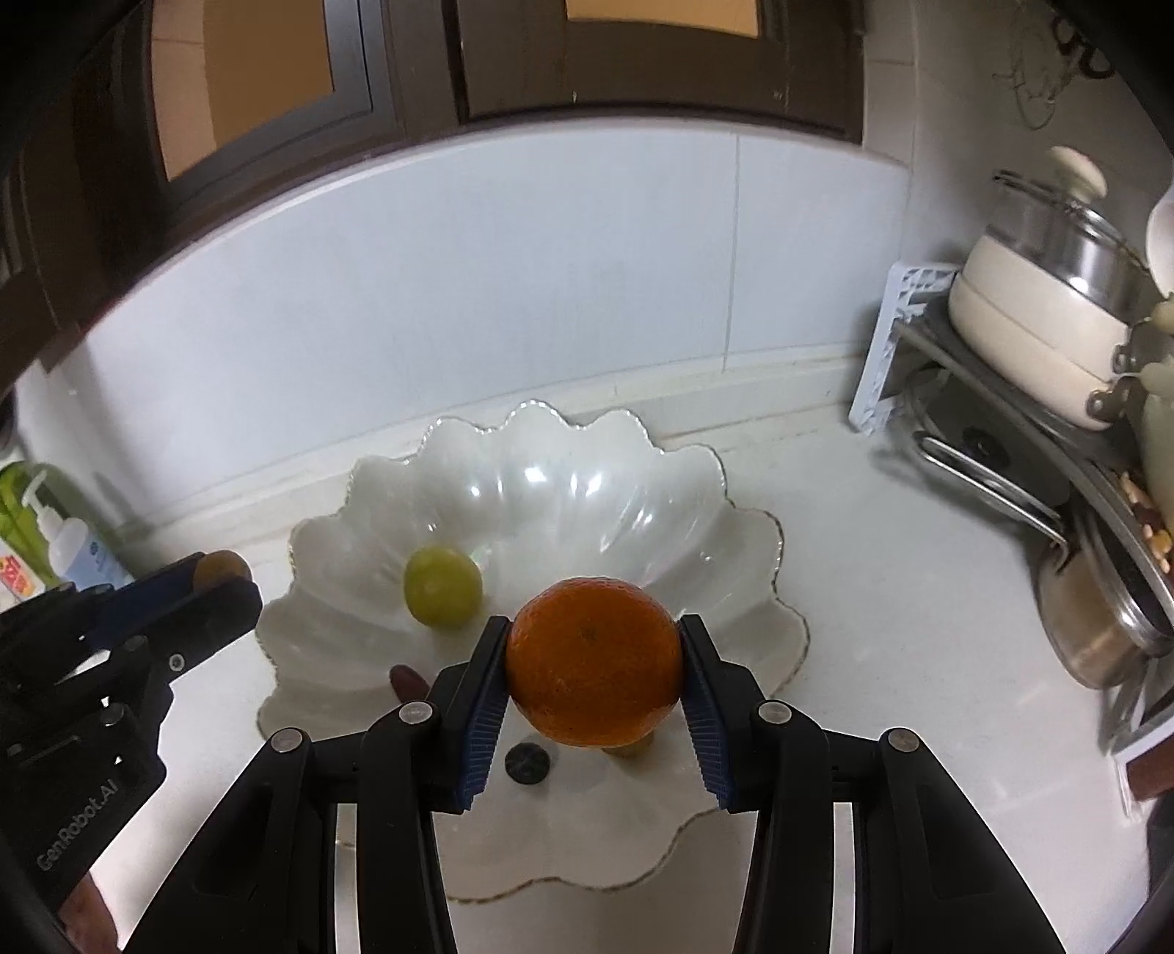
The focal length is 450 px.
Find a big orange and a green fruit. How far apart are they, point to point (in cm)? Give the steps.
Big orange: at (593, 650), depth ≈ 9.6 cm
Green fruit: at (442, 581), depth ≈ 23.6 cm
Offset in the image plane ≈ 8.4 cm
Depth offset = 23.6 - 9.6 = 14.0 cm
Distance = sqrt(offset in the image plane^2 + depth offset^2) = sqrt(8.4^2 + 14.0^2) = 16.3 cm
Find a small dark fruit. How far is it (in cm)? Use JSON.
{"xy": [527, 763], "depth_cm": 19.3}
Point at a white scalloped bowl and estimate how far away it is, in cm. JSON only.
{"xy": [544, 498], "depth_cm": 30.4}
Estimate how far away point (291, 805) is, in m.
0.05
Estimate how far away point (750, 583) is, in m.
0.22
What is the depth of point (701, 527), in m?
0.25
